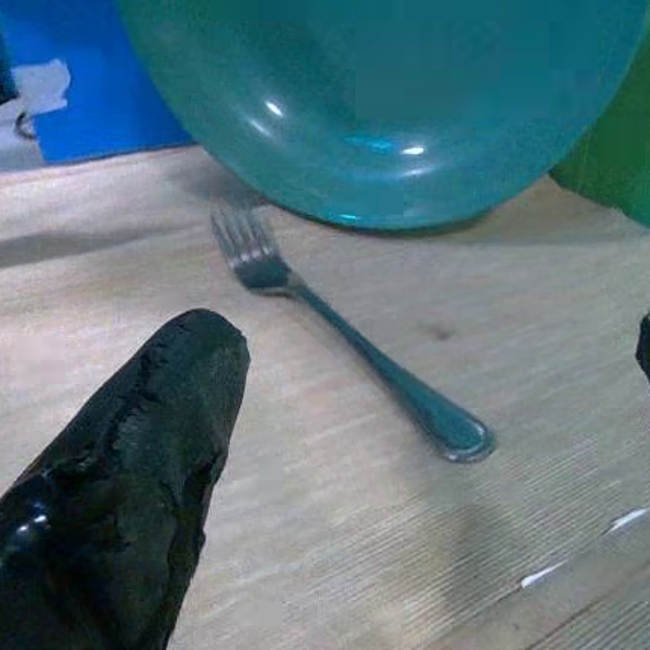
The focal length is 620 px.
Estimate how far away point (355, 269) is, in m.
0.283
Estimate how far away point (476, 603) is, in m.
0.153
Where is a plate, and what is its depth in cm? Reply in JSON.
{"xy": [392, 76], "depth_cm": 32.7}
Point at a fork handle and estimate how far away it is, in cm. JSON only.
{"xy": [452, 430], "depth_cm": 20.1}
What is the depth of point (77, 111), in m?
0.405
